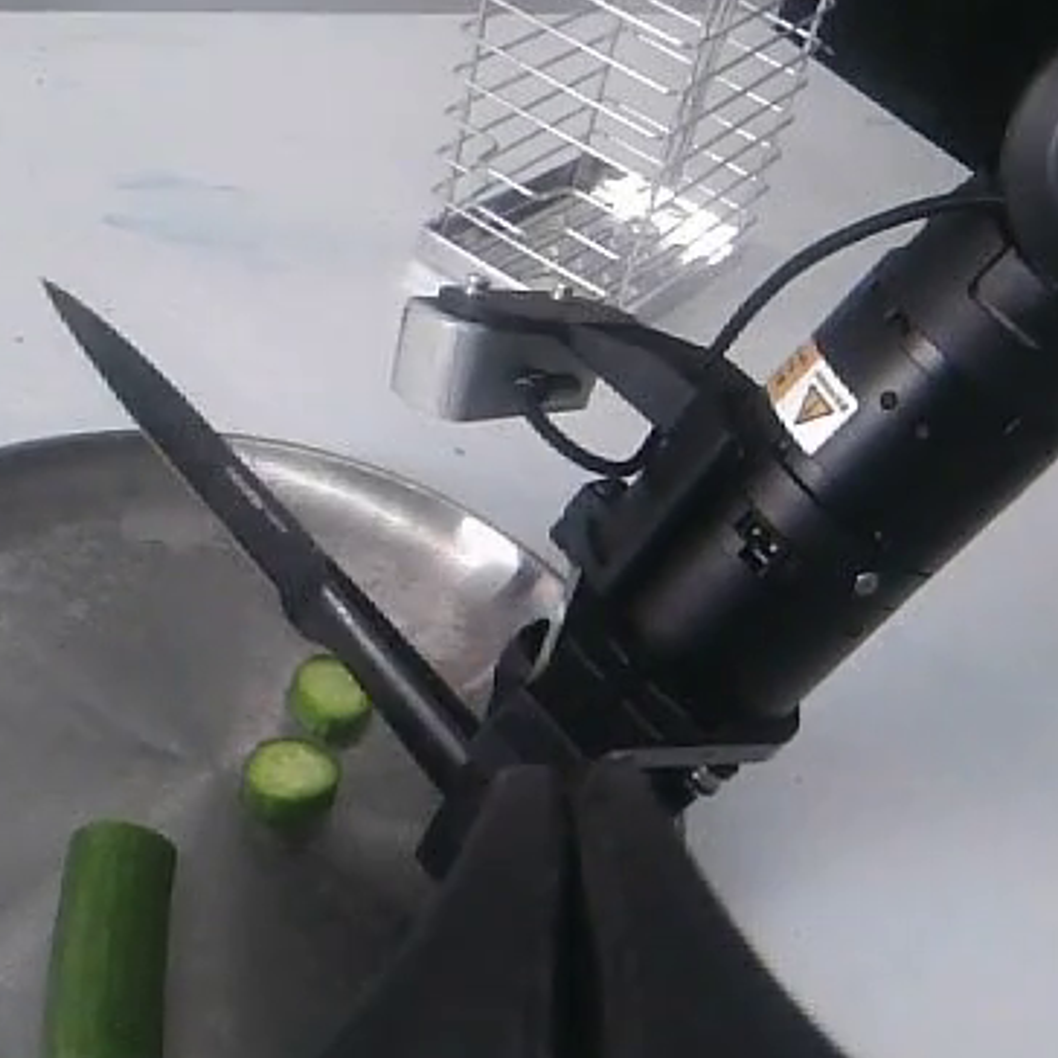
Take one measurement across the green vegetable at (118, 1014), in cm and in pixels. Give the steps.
Real span ≈ 2.3 cm
Edges: (47, 1009), (160, 1017)
Span in the image = √((160 - 47)² + (1017 - 1009)²) = 113 px
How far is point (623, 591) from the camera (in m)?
0.316
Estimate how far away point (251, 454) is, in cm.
47.1
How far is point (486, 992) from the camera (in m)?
0.082
